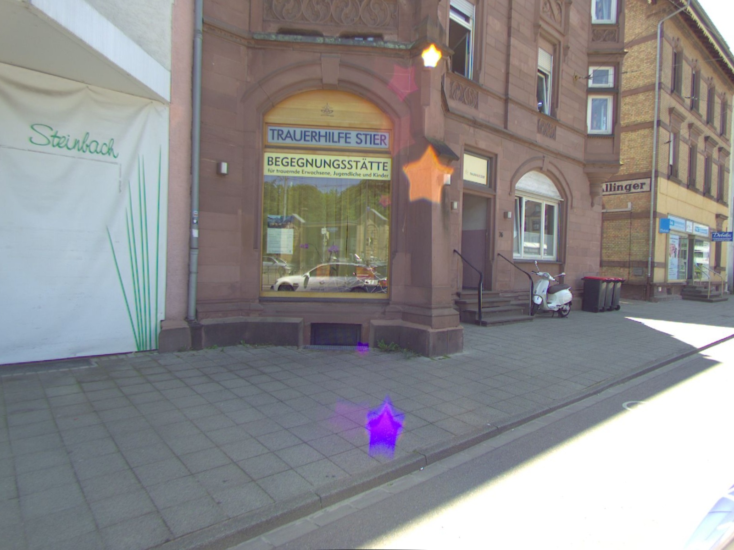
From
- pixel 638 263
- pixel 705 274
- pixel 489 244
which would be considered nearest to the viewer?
pixel 489 244

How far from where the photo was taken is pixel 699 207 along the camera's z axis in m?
23.2

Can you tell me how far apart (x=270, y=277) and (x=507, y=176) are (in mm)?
6880

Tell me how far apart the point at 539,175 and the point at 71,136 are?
11326 millimetres

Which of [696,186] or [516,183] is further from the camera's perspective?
[696,186]

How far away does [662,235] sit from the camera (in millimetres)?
19611

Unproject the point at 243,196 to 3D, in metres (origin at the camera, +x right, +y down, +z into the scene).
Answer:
(-1.89, -1.16, 7.00)

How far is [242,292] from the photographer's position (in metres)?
7.04

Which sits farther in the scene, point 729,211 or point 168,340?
point 729,211

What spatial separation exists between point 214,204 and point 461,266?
5827 mm

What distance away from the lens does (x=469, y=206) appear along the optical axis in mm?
11966

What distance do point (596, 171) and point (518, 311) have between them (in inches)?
257

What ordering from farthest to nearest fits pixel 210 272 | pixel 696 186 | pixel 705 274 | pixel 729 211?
pixel 729 211, pixel 705 274, pixel 696 186, pixel 210 272

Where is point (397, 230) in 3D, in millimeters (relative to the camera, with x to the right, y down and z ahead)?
(495, -688, 7286)

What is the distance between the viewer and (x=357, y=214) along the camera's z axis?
25.7ft

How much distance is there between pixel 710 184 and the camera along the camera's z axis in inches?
986

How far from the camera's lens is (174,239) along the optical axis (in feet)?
20.9

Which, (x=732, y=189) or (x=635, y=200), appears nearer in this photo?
(x=635, y=200)

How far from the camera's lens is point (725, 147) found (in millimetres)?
25755

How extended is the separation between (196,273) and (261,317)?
1.14 metres

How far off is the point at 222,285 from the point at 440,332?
3323 millimetres

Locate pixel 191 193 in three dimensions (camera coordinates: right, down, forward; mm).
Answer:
(-2468, -1105, 6408)

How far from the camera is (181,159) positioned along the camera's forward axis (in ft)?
20.9
